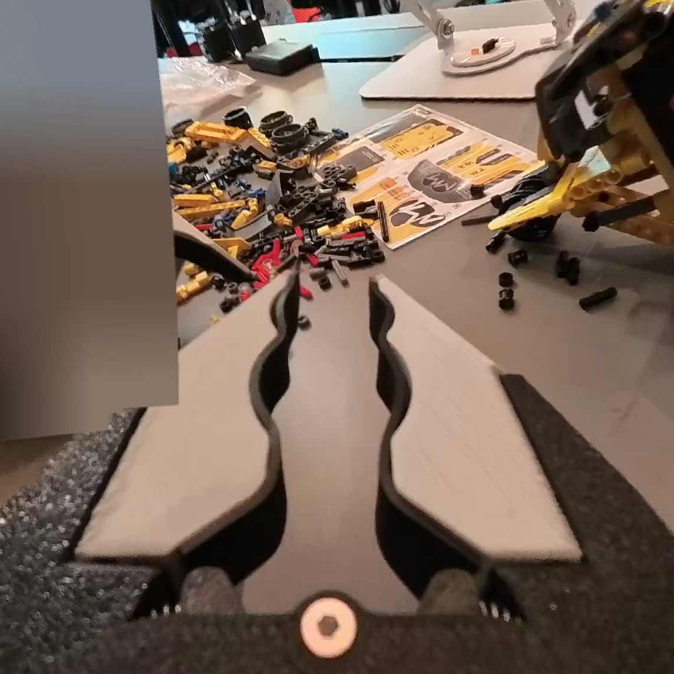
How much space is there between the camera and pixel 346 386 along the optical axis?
233 millimetres

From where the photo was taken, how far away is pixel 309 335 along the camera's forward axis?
267mm

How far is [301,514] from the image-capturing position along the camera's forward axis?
193mm

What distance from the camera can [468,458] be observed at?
0.077 metres

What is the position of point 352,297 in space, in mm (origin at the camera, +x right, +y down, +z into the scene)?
(10, -23, 278)

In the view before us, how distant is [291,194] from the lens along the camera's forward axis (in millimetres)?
381

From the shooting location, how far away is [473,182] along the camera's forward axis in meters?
0.325

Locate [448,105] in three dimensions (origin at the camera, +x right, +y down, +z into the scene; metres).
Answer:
(0.103, -0.211, 0.428)

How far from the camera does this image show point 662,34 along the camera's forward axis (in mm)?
159

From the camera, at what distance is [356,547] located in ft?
0.582

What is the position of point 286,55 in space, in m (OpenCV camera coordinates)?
(-0.067, -0.387, 0.645)

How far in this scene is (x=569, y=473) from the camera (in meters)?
0.075
